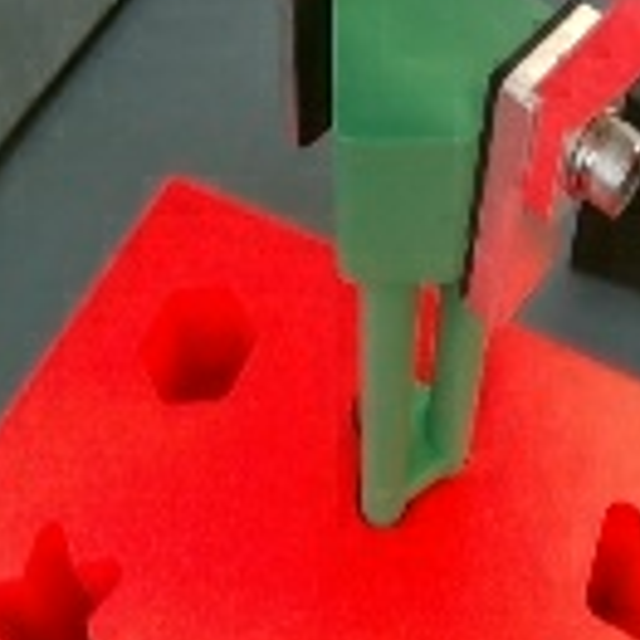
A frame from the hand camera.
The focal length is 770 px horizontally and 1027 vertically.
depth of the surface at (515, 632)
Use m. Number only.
0.178
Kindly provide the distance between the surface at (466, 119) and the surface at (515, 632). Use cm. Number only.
10.4
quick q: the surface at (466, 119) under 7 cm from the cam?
No
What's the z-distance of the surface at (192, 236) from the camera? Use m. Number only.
0.248
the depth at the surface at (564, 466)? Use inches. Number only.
7.8
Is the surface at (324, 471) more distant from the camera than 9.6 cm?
Yes
